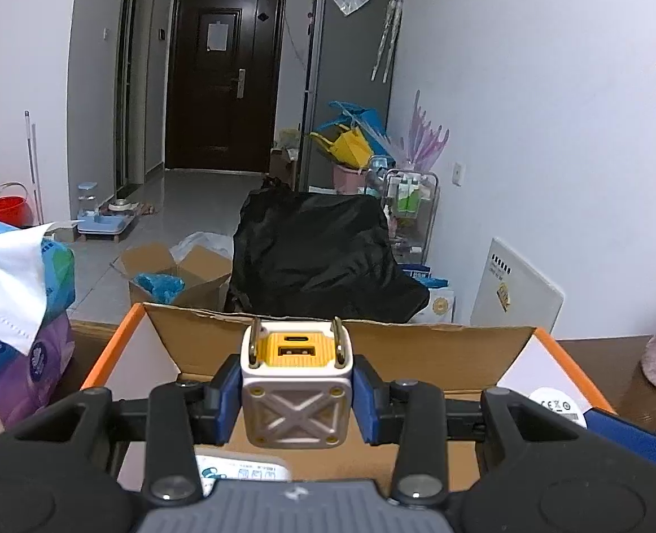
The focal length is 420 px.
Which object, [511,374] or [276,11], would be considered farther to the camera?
[276,11]

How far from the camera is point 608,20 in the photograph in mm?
729

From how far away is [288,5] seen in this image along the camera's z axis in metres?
3.749

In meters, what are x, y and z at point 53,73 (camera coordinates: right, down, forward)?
(-1.551, -1.110, 1.857)

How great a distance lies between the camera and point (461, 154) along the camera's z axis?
1.629 m

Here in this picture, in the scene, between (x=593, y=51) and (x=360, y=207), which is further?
(x=360, y=207)

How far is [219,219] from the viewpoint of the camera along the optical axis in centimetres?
294.5

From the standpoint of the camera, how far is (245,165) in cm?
439.7

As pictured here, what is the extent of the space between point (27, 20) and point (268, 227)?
6.754ft

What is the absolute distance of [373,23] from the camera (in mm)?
2436

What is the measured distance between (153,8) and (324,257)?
10.851 ft

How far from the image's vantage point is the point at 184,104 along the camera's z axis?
4036 millimetres

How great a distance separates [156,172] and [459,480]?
4302 mm

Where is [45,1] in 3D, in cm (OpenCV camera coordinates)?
(-159.3, -153.4, 165.6)

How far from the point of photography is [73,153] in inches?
85.46

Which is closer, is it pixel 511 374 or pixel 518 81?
pixel 511 374

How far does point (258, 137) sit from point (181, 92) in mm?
965

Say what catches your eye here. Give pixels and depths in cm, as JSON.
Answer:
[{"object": "open cardboard box", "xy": [413, 336], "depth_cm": 32.2}, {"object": "white packet", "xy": [243, 468], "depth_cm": 20.3}, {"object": "cube-shaped plug charger", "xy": [297, 395], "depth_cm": 13.1}]
